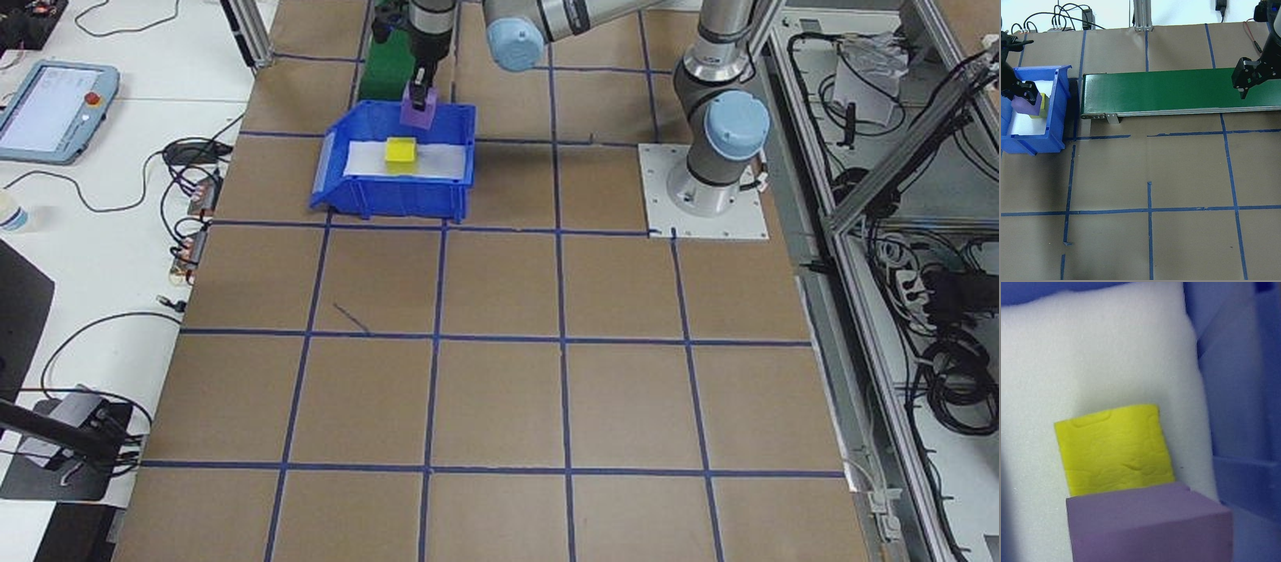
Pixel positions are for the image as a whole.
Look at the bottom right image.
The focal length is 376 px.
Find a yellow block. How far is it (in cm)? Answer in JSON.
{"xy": [1114, 450], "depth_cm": 21.5}
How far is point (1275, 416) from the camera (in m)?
0.167
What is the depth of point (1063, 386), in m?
0.272
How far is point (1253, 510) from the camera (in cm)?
20.5
